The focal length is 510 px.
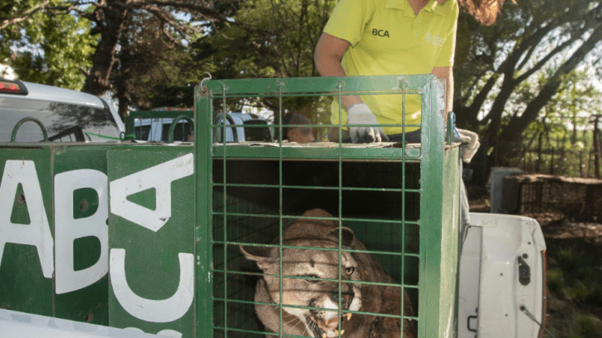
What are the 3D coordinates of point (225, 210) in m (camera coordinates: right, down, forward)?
(-0.25, 0.14, 1.71)

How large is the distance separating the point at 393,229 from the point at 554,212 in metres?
7.87

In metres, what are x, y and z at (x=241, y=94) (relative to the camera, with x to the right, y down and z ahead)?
(-0.19, -0.23, 1.59)

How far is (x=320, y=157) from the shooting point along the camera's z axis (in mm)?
1586

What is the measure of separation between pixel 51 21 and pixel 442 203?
19.1 meters

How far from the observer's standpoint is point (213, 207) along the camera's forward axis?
5.96ft

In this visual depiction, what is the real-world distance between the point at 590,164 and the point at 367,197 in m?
9.90

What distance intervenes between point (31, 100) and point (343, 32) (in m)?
2.51

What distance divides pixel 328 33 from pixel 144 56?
59.5 feet

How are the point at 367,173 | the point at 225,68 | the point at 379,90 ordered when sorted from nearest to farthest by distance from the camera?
the point at 379,90 → the point at 367,173 → the point at 225,68

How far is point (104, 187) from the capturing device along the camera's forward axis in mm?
2030

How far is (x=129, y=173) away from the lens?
178 cm

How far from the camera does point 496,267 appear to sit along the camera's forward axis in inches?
101

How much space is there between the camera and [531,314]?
2.53 metres

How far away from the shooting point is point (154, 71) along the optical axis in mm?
20290

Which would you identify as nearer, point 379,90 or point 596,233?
point 379,90

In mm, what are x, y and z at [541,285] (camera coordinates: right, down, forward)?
(1132, 546, 2506)

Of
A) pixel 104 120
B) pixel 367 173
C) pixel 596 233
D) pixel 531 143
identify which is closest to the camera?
pixel 367 173

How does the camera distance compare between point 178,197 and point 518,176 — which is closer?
point 178,197

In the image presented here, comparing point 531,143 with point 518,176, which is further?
point 531,143

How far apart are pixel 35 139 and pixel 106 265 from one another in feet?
6.65

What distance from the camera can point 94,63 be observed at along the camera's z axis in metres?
14.9

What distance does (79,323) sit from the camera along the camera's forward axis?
1.40 meters
